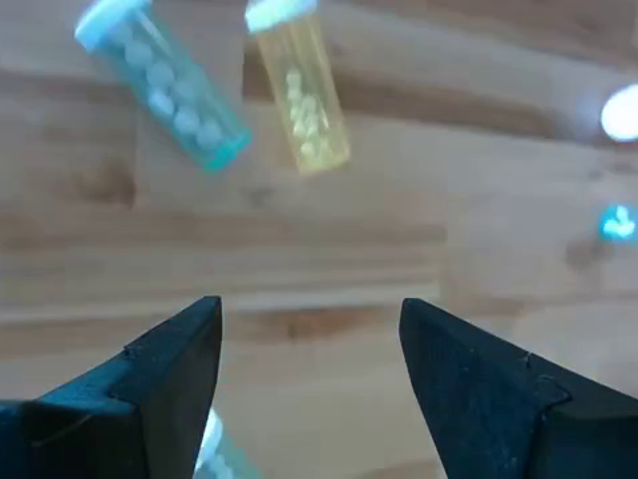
the point at <516, 366> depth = 7.3 cm.
the point at <356, 99> distance from viewpoint = 19.0 cm.
distance from the point at <516, 366> to the point at <344, 159> = 13.2 cm.
the point at <344, 159> distance from lens = 19.0 cm.
d(the point at <106, 27>, the point at <356, 99>) = 10.2 cm.
